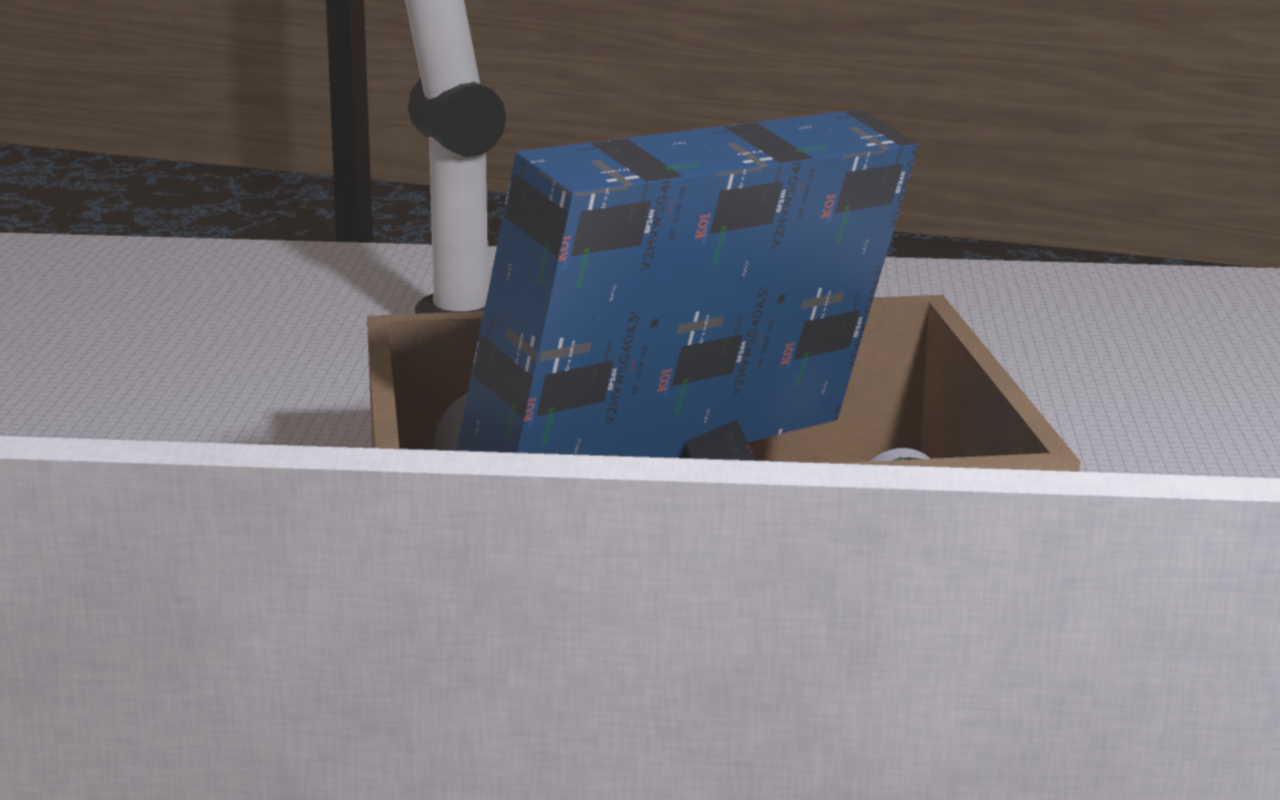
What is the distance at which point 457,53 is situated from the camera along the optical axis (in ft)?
5.512

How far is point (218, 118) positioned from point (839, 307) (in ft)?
11.766

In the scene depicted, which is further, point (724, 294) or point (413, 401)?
point (413, 401)

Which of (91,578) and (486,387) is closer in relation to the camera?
(91,578)

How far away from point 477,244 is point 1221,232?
2.749 m

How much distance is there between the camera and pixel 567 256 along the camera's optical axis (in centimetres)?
119.8

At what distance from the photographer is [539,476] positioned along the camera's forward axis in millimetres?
765

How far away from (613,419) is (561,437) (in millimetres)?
38

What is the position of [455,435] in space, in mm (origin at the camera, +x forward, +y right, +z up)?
(1378, -116, -22)

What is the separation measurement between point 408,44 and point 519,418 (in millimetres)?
3432

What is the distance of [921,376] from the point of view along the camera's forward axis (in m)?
1.545

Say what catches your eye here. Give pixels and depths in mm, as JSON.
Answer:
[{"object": "box", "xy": [683, 285], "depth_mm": 1273}]

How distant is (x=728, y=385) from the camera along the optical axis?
4.424 ft

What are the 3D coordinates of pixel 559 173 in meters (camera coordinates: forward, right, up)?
(1.193, -0.044, 0.123)

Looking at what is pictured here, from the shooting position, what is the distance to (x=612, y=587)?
2.555ft

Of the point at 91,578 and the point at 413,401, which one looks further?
the point at 413,401

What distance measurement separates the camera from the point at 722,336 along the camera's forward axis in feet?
4.331

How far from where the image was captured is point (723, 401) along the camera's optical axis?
1.353 m
